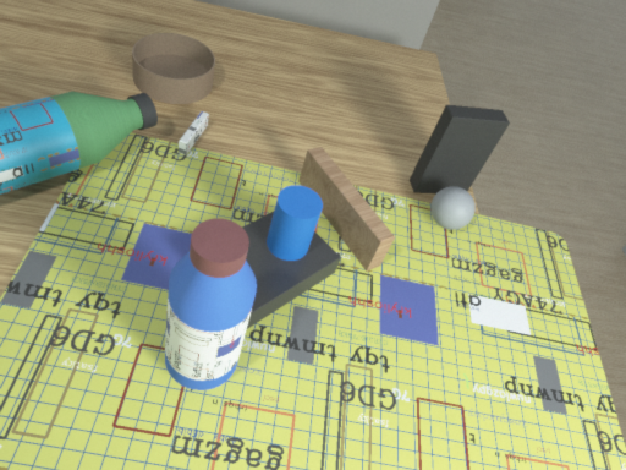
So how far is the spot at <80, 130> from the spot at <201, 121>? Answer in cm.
12.1cm
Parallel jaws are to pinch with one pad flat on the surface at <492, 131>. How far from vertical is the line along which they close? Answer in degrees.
90 degrees
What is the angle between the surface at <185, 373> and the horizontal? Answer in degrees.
90 degrees
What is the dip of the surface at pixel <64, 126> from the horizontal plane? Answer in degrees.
38 degrees
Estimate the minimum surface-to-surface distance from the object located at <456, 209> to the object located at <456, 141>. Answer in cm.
1.9cm
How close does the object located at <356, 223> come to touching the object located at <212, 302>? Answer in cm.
13.1cm
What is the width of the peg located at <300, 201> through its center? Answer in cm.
3.3cm
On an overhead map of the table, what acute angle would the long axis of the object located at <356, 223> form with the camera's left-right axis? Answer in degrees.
58 degrees
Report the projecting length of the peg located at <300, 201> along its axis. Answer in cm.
4.9cm
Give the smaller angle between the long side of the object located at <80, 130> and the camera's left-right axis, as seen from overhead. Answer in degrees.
41 degrees
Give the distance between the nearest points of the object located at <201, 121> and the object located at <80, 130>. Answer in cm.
2.3cm
